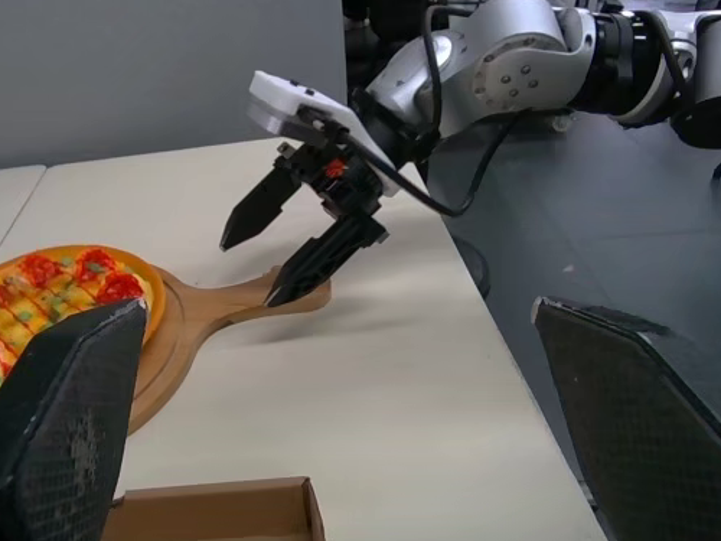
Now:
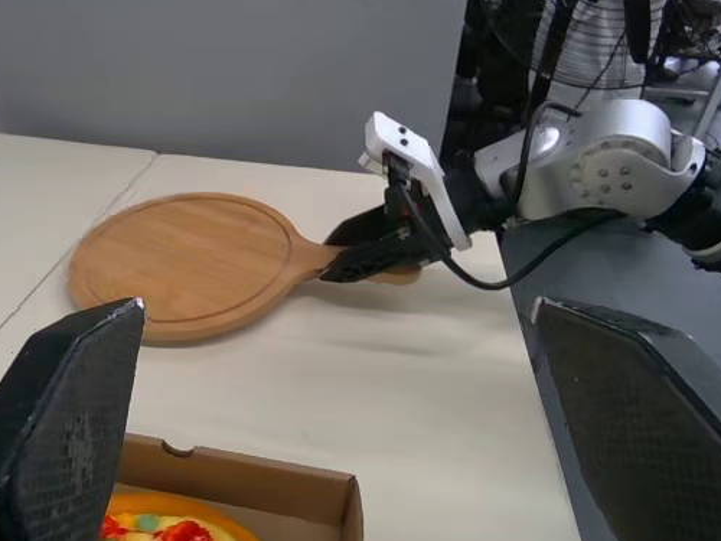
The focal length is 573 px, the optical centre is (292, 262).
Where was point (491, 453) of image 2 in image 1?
[457, 405]
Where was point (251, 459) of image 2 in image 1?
[192, 488]
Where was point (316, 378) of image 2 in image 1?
[257, 371]
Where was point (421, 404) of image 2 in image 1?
[375, 370]
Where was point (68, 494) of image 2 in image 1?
on the gripper
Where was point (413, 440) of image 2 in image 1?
[373, 412]
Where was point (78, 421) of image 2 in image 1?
on the gripper
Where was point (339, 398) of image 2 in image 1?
[286, 387]
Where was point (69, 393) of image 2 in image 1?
on the gripper
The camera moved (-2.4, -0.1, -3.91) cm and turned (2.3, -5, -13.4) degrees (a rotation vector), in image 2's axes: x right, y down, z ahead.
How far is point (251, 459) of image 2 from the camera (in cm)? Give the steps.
Match in image 1: (192, 488)
Lens distortion: small
Without the rotation = (192, 488) rotated by (-2.3, 5, 13.4) degrees = (189, 487)
Parallax in x = 189 - 251 = -62 px
Pixels from centre = 189 - 292 = -103 px
Depth = (focal length × move right - pixels from centre × move ahead) / parallax = (573 × (-2.4) - (-103) × (-3.91)) / (-62) = (-1375.2 - 402.73) / (-62) = -1777.93 / (-62) = 28.7 cm
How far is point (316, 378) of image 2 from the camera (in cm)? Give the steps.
Match in image 1: (257, 371)
Lens distortion: small
Without the rotation = (257, 371) rotated by (-2.3, 5, 13.4) degrees = (279, 389)
Parallax in x = 279 - 316 = -37 px
Pixels from centre = 279 - 292 = -13 px
Depth = (focal length × move right - pixels from centre × move ahead) / parallax = (573 × (-2.4) - (-13) × (-3.91)) / (-37) = (-1375.2 - 50.83) / (-37) = -1426.03 / (-37) = 38.5 cm
